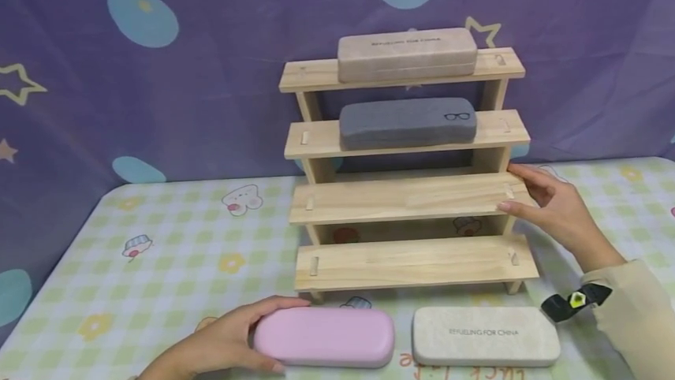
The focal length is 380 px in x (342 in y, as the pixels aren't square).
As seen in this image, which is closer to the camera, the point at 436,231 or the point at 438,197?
the point at 438,197

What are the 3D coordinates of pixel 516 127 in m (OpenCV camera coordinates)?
(0.220, -0.086, 0.442)

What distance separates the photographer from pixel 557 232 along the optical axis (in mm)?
392

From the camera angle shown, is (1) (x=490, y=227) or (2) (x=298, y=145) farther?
(1) (x=490, y=227)

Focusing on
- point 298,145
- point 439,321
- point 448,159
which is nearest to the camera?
point 439,321

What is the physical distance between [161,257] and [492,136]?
0.509 meters

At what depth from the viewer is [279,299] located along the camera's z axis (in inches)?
18.13

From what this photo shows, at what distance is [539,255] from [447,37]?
345mm

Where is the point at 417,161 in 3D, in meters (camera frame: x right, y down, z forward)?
(0.138, -0.055, 0.635)

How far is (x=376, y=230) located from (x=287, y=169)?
19.0 cm

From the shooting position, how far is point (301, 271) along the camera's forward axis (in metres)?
0.482

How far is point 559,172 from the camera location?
59.5 centimetres

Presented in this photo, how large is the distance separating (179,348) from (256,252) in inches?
7.39

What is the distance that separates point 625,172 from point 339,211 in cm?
48.9

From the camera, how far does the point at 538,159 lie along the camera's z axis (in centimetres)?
60.5

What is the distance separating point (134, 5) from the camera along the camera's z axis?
434mm

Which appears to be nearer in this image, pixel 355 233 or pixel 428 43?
pixel 428 43

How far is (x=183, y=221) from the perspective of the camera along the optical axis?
63.8 cm

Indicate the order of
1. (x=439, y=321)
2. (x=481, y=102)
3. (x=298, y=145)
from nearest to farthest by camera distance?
(x=439, y=321), (x=298, y=145), (x=481, y=102)

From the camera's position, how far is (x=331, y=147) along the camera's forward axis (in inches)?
18.42

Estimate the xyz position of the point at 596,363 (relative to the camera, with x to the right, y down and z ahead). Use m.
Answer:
(0.291, 0.217, 0.391)

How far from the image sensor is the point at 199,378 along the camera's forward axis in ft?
1.486

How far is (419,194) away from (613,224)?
0.314m
